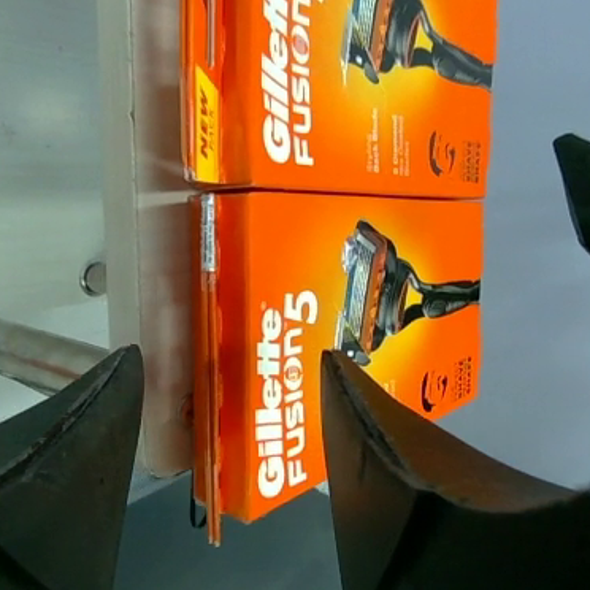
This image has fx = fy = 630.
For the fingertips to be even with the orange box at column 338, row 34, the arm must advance 4.3 in.
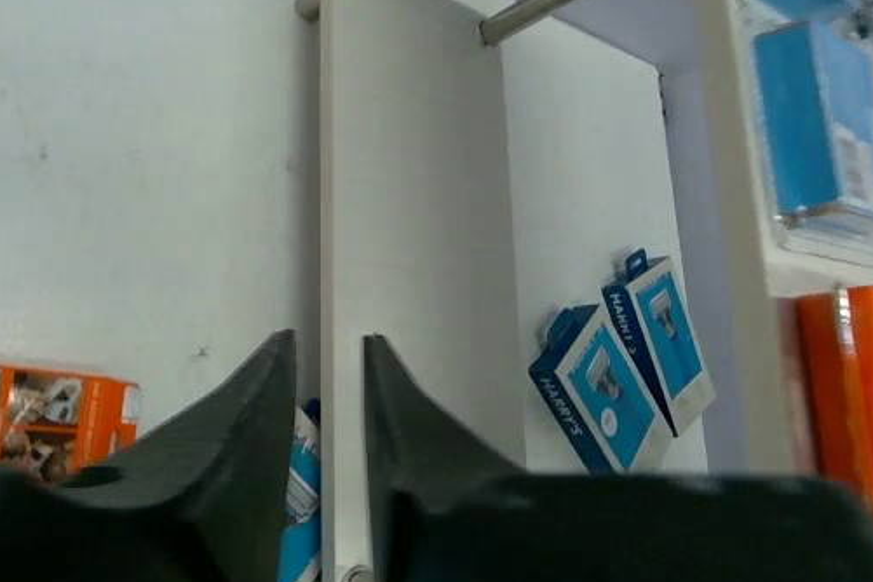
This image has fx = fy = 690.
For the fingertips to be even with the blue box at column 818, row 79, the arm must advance 5.9 in.
